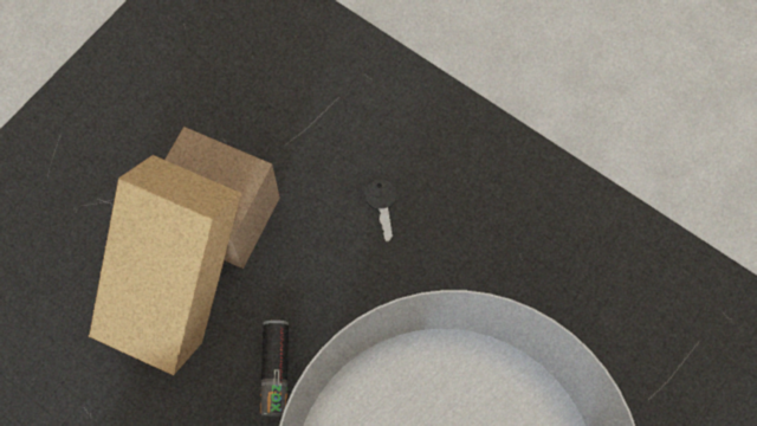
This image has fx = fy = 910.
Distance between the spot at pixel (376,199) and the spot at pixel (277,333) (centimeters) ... 13 centimetres
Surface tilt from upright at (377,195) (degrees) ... 90 degrees
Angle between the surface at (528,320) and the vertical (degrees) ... 2 degrees
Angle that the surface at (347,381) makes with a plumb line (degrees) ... 90 degrees
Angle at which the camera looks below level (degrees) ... 70 degrees
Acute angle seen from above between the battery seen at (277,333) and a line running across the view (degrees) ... 89 degrees
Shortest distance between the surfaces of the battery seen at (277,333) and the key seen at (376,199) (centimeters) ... 10 centimetres
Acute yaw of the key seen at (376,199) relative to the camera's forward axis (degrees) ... 28 degrees
